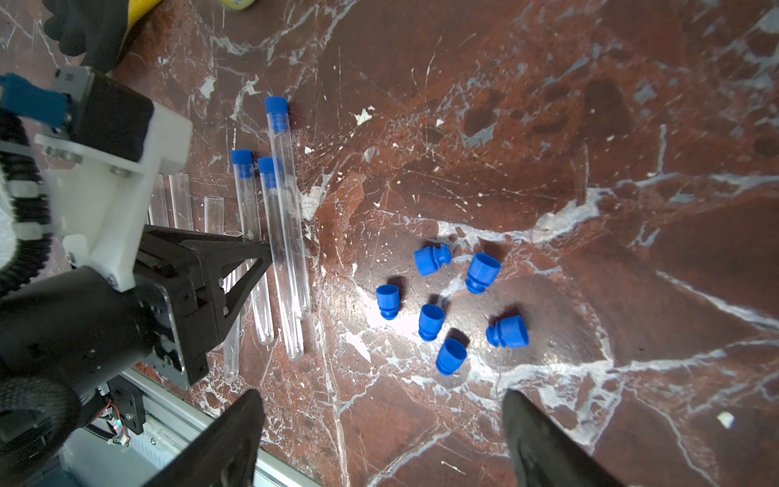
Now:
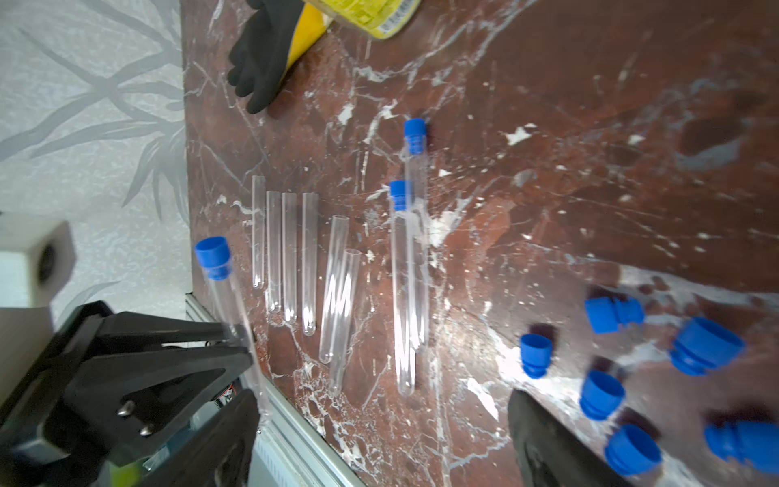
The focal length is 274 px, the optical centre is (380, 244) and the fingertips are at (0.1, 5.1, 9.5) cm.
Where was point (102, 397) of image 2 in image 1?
out of view
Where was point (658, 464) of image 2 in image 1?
[465, 361]
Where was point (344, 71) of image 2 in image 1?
[200, 38]
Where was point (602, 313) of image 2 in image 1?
[424, 259]
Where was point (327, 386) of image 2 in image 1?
[223, 373]
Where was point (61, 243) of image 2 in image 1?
out of view
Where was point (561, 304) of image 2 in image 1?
[404, 257]
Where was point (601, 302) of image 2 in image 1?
[424, 251]
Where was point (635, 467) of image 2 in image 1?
[451, 367]
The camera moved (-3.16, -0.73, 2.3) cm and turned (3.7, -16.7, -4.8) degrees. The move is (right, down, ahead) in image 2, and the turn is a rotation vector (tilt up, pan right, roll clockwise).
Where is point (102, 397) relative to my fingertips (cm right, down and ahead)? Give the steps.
Same point in image 1: out of view, so can't triangulate
Estimated depth ≈ 13.6 cm
Right of the camera ≈ -13.8 cm
Down from the camera ≈ 7.1 cm
From the fingertips = (right, down, depth) - fingertips = (-13.8, 7.1, 13.6) - (0.1, 5.1, 9.5) = (-13.9, 2.0, 4.1) cm
Between the fingers? no
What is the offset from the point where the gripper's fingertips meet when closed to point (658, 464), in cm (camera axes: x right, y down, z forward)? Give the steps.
Same point in image 1: (465, 361)
Lens distortion: small
With the camera's turn undone = (465, 361) rotated by (-3.7, 16.7, 4.8) degrees = (556, 414)
Parallax in x = 556 - 658 = -102 px
Pixels from centre = 556 - 380 = 176 px
Depth = (focal length · move right - pixels from centre · move ahead) / parallax = (274 · (-3.16) - 176 · 2.3) / (-102) = (-865.84 - 404.8) / (-102) = -1270.64 / (-102) = 12.5 cm
Right of the camera ≈ 12.7 cm
Down from the camera ≈ 9.3 cm
From the fingertips = (right, down, depth) - fingertips = (12.7, 9.3, 12.5) - (0.1, 5.1, 9.5) = (12.6, 4.2, 3.0) cm
Between the fingers? no
